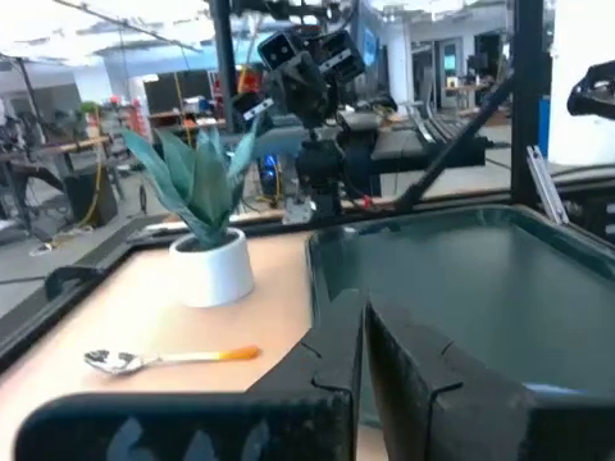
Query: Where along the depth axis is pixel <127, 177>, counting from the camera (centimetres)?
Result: 510.1 cm.
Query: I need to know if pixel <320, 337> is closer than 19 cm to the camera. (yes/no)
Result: Yes.
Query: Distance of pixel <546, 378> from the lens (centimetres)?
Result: 32.3 cm.
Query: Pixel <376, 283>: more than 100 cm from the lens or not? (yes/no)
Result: No.
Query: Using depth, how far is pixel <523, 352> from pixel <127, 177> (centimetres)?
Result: 535.3 cm.
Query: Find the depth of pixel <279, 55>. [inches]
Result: 23.4 in.
